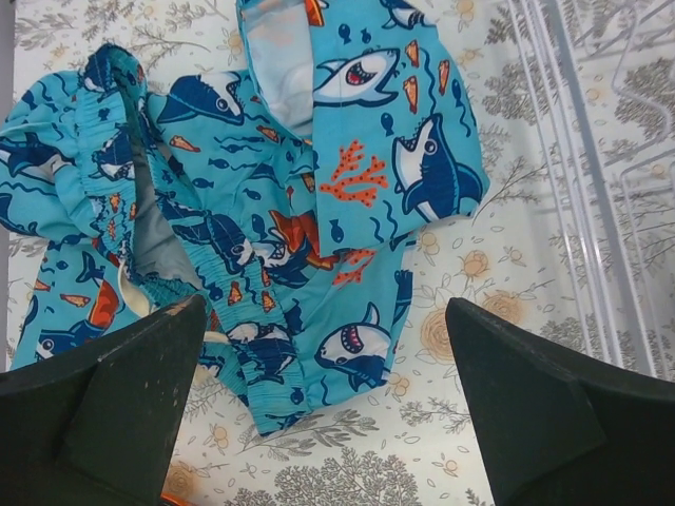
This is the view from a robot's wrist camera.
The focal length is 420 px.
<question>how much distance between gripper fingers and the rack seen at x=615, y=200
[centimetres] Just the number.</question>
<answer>26.2</answer>
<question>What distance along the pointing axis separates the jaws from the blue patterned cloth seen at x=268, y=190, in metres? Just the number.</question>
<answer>0.144</answer>
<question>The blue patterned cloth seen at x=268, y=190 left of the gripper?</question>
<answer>yes</answer>
